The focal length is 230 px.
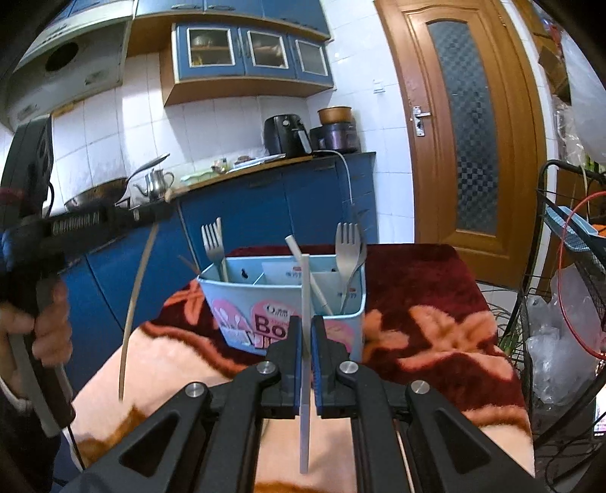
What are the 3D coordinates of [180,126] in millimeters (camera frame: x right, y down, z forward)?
(-690, -766, 1001)

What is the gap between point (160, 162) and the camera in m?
0.737

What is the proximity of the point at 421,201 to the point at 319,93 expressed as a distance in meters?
1.098

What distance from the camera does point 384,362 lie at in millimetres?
226

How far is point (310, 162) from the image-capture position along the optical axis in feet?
3.480

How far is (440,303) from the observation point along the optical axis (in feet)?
0.944

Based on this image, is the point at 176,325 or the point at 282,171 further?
the point at 282,171

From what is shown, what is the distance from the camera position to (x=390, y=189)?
4.680 ft

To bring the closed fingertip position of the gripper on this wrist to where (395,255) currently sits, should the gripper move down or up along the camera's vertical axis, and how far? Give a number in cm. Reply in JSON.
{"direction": "up", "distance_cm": 5.3}

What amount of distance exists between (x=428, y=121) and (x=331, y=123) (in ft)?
1.962

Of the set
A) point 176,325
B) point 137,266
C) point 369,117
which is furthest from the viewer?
point 369,117

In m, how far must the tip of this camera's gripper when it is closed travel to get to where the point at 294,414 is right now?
0.064

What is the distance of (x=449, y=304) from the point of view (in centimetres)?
28.1

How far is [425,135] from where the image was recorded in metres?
1.010

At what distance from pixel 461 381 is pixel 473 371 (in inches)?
0.76

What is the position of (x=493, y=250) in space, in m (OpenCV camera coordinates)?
(1.095, -0.075, 1.009)

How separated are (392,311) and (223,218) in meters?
0.718

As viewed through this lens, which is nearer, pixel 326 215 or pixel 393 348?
pixel 393 348

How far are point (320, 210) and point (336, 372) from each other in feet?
3.763

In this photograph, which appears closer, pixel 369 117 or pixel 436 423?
pixel 436 423

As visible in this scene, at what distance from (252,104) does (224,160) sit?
18.53 inches

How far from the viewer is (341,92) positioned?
4.251 feet

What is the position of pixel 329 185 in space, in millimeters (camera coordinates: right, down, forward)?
(138, -415, 1184)

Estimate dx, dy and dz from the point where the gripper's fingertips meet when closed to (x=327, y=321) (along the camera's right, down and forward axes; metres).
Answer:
(0.022, 0.020, 0.090)

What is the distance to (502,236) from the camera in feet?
3.111

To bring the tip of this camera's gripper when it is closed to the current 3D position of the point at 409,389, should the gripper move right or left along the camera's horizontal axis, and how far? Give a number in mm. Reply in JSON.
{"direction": "right", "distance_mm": 36}

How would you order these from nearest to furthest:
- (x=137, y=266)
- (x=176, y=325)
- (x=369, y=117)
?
(x=176, y=325)
(x=137, y=266)
(x=369, y=117)
